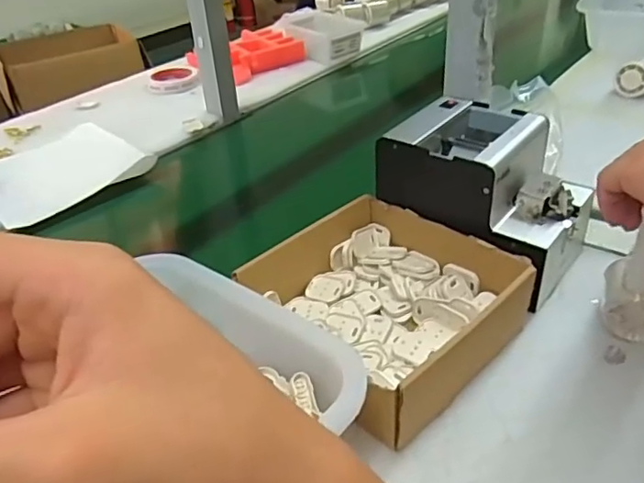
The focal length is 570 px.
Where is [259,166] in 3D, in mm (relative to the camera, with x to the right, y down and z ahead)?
(-127, -152, 1164)

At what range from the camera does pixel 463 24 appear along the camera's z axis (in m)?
0.639

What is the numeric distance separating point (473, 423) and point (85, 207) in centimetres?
57.7

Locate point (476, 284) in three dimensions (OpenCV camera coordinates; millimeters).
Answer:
(146, 40, 544)

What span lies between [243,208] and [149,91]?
0.295 meters

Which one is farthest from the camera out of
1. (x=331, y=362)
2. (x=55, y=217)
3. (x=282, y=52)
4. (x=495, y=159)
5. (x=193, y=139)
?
(x=282, y=52)

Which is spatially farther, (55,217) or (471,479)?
(55,217)

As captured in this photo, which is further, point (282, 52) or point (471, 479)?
point (282, 52)

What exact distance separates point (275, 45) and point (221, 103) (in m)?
0.250

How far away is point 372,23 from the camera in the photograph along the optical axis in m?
1.353

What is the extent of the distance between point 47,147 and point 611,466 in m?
0.834

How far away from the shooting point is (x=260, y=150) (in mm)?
1156

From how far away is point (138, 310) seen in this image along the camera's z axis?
0.140 m

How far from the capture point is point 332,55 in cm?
115.2

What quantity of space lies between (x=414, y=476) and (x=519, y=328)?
17.9 centimetres

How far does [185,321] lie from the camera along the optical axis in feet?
0.485

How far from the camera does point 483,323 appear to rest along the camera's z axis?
452 mm

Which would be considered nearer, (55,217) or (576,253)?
(576,253)

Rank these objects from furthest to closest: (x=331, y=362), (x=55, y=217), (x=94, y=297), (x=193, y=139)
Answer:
(x=193, y=139), (x=55, y=217), (x=331, y=362), (x=94, y=297)

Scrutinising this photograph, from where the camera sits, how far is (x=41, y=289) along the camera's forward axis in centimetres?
13.5

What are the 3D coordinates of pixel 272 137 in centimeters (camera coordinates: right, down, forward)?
(-10.0, -21.2, 116.7)

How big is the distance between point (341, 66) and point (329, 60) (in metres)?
0.030

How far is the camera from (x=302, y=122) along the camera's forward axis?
1189 millimetres
